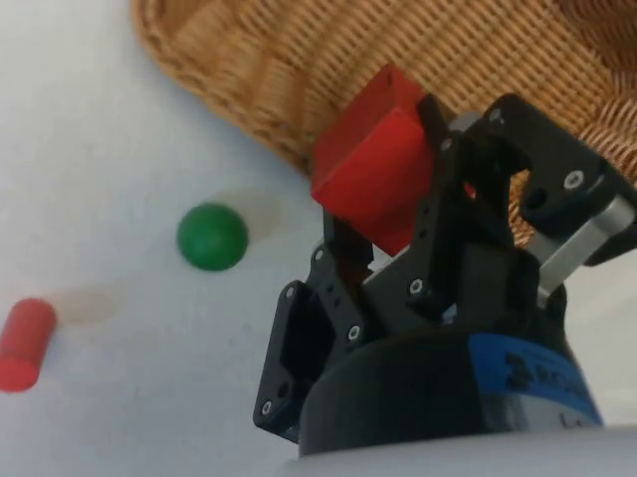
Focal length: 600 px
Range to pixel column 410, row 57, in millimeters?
About 350 mm
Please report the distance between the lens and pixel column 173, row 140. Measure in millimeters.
About 366 mm
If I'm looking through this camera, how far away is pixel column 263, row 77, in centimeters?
About 32.5 cm
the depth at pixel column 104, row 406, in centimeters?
About 46.1 cm
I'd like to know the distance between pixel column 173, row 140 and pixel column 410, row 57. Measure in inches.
About 5.8 in
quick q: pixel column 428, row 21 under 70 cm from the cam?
Yes
